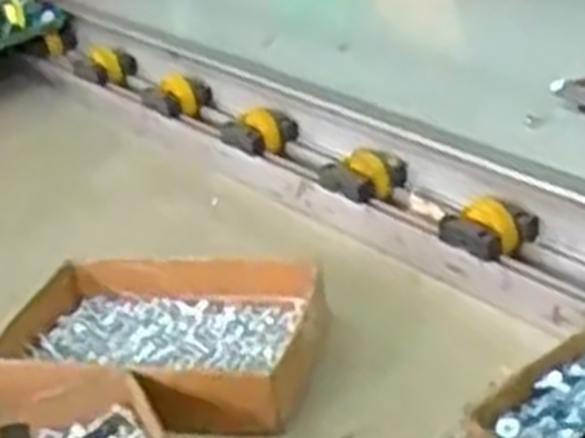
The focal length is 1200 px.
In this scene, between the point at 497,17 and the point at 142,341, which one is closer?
the point at 142,341

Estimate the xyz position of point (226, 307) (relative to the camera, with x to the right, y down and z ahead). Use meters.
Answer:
(-0.049, 0.066, 0.893)

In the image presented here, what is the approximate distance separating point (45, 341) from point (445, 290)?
0.964 ft

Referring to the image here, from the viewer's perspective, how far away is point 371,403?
2.573 feet

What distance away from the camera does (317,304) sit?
838 mm

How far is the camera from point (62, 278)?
0.922 meters

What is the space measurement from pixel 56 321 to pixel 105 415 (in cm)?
14.5

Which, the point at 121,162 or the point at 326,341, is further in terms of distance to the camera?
the point at 121,162

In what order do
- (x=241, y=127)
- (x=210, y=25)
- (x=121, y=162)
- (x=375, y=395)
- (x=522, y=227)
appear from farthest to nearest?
(x=210, y=25) → (x=121, y=162) → (x=241, y=127) → (x=522, y=227) → (x=375, y=395)

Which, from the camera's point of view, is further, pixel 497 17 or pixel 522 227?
pixel 497 17

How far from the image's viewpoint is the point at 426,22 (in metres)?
1.382

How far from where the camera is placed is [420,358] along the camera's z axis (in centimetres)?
82.7

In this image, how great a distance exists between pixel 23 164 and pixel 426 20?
19.13 inches

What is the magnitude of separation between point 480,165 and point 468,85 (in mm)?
506

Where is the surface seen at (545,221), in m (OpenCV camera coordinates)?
(0.188, 0.002, 0.892)

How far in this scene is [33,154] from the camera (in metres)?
1.356

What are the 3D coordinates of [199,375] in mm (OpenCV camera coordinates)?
(-58, 99, 757)

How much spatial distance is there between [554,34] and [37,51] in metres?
0.600

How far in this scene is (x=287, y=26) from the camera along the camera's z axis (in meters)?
1.447

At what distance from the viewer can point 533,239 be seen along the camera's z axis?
0.868m

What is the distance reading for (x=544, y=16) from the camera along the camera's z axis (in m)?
1.404

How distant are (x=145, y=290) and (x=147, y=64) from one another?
1.323ft

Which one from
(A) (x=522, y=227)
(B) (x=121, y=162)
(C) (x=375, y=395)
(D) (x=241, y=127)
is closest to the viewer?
(C) (x=375, y=395)
